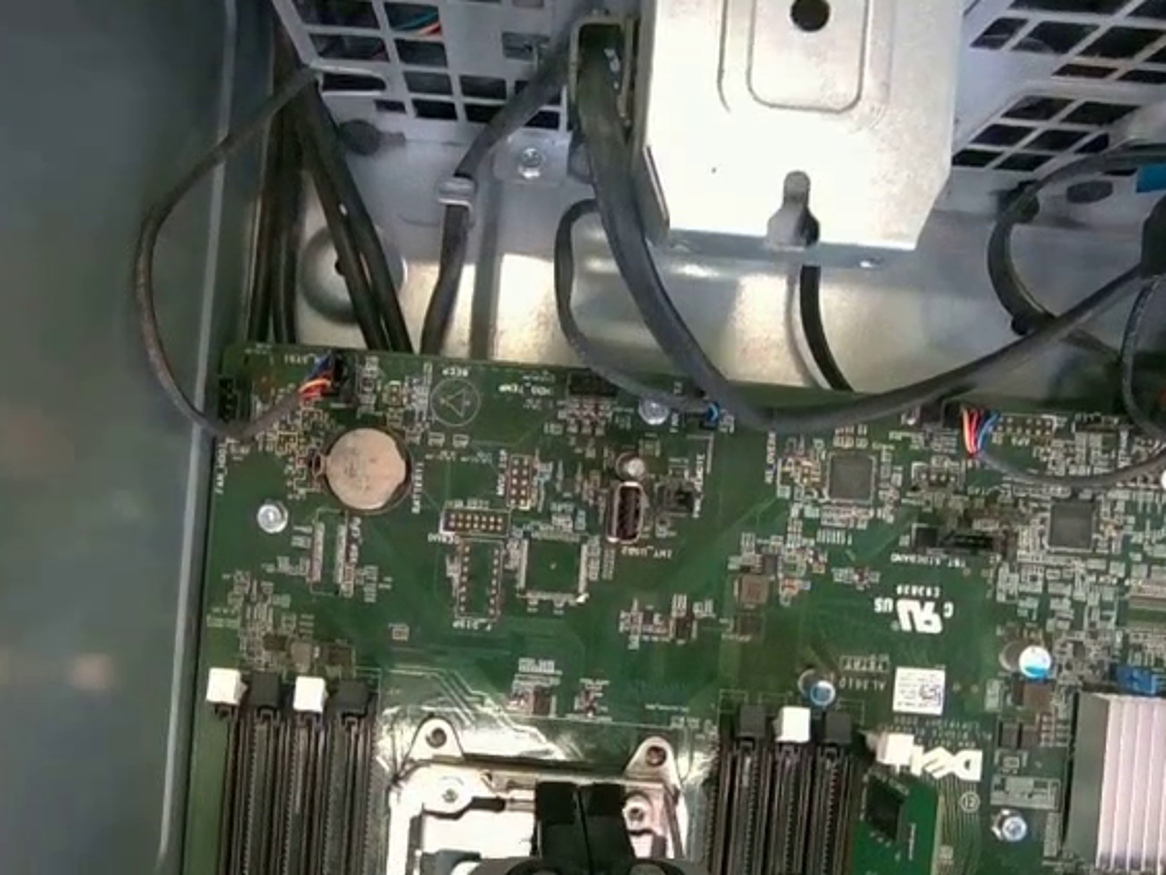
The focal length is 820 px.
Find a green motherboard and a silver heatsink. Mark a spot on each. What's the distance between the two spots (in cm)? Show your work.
Green motherboard: at (830, 648), depth ≈ 20.9 cm
Silver heatsink: at (1138, 743), depth ≈ 19.9 cm
Difference across the image ≈ 7.6 cm
Depth difference = 20.9 − 19.9 = 1.0 cm
Distance = √(difference across the image² + depth difference²) = √(7.6² + 1.0²) = 7.7 cm
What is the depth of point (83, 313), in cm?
14.6
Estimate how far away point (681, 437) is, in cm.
20.9
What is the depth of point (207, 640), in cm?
20.8
